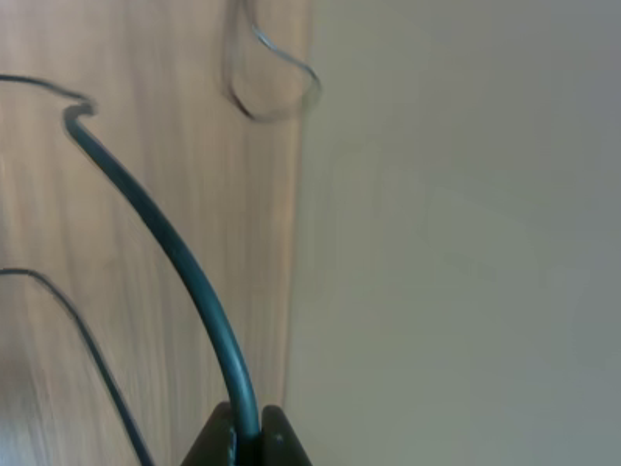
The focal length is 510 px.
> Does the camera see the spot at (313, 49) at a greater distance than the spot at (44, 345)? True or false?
True.
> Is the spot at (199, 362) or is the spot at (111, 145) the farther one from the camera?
The spot at (199, 362).
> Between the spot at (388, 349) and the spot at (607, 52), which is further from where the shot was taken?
The spot at (388, 349).
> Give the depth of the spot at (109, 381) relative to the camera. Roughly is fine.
52 cm.
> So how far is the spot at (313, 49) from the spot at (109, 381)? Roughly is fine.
45 cm.
